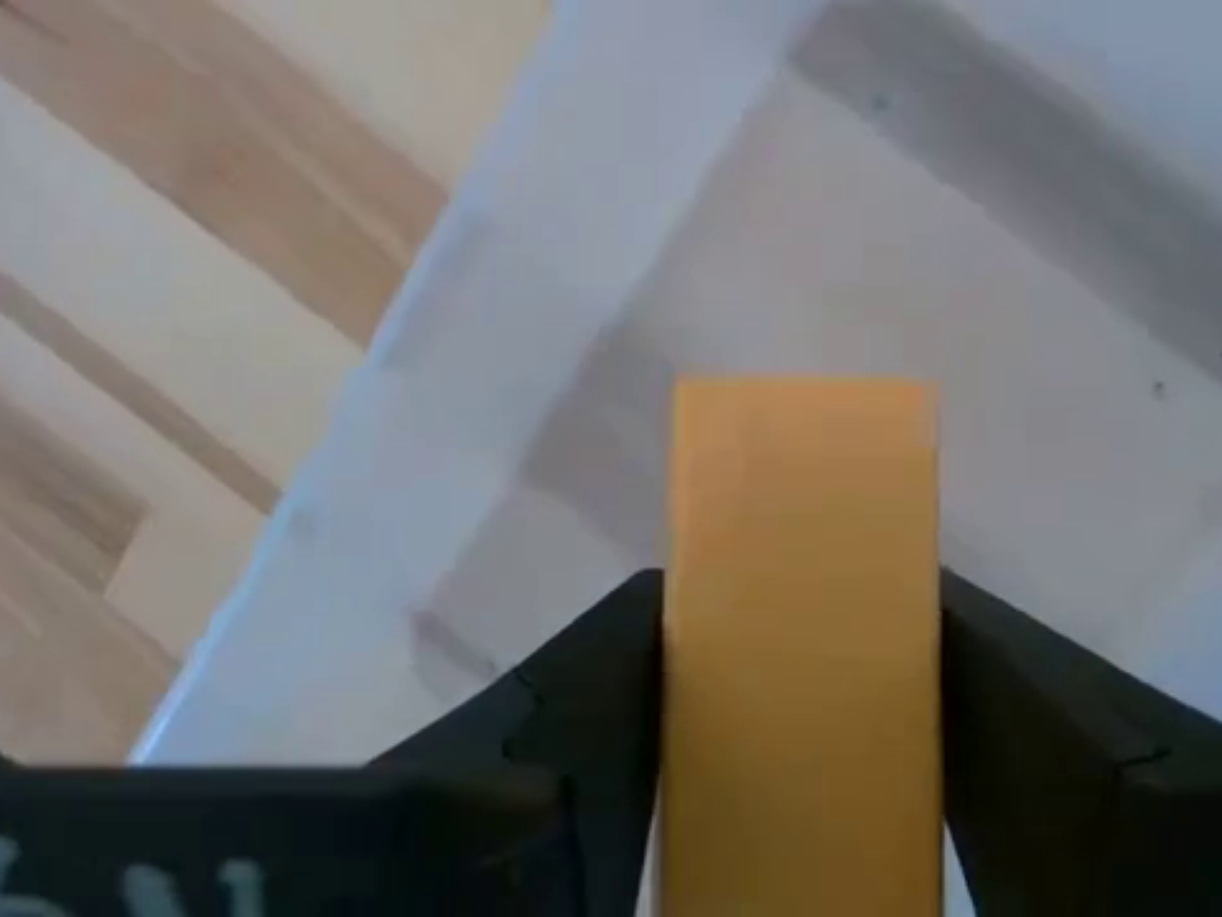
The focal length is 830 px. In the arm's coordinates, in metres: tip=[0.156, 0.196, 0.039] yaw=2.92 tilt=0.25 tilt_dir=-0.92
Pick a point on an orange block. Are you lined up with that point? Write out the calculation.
Orange block: pixel (805, 612)
Spot straight below the gripper: (788, 605)
Error right in the picture ≈ 0.005 m
Error up in the picture ≈ 0.007 m
Picture right, in the arm's axes = (cos(yaw), sin(yaw)) = (cos(2.92), sin(2.92)) = (-0.976, 0.220)
Picture up, in the arm's axes = (-sin(yaw), cos(yaw)) = (-0.220, -0.976)
Move = error right × picture right + error up × picture up = 0.005 × (-0.976, 0.220) + 0.007 × (-0.220, -0.976) = (-0.006, -0.006) m
Target = tip + move = (0.156, 0.196) + (-0.006, -0.006) = (0.150, 0.190) m
Length of the move = √((-0.006)² + (-0.006)²) = 0.008 m
Lined up (within 0.02 m)? 0.008 < 0.02, so yes
